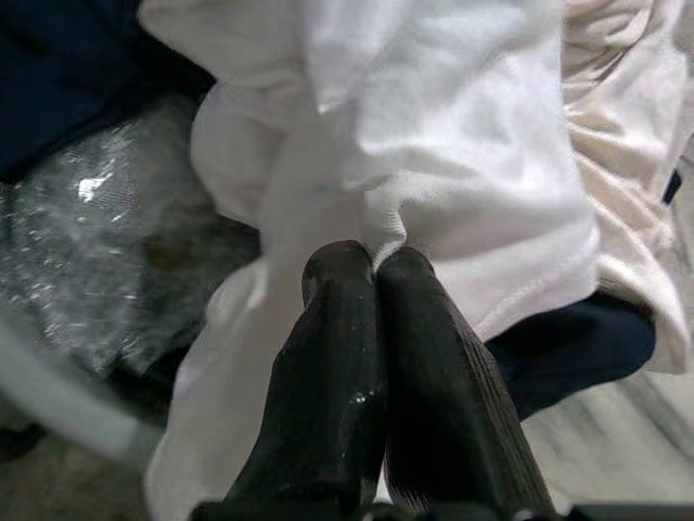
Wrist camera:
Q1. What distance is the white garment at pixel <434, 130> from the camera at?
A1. Estimated at 10.0 cm.

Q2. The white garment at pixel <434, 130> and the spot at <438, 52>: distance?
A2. That's roughly 2.0 cm.

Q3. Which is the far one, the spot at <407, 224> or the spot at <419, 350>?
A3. The spot at <407, 224> is further.

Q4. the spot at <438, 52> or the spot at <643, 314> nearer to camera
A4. The spot at <438, 52> is in front.

